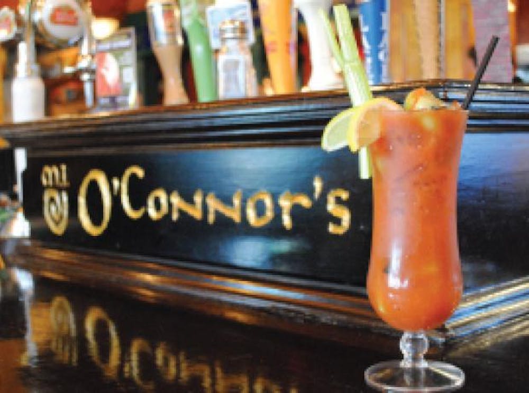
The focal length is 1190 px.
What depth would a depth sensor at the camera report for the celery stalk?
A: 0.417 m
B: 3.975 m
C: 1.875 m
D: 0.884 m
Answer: D
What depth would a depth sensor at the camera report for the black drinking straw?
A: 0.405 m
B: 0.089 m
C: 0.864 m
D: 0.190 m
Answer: C
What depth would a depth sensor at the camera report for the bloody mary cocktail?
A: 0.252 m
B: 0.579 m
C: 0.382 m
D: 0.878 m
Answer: D
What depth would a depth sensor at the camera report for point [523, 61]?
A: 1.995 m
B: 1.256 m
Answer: B
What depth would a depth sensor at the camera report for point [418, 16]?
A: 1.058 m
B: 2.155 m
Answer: A
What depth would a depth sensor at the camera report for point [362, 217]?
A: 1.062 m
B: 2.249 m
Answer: A
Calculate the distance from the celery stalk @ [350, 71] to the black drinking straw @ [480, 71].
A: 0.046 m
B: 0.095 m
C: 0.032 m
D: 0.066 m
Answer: B
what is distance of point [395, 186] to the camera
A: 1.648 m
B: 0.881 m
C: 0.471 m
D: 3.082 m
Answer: B
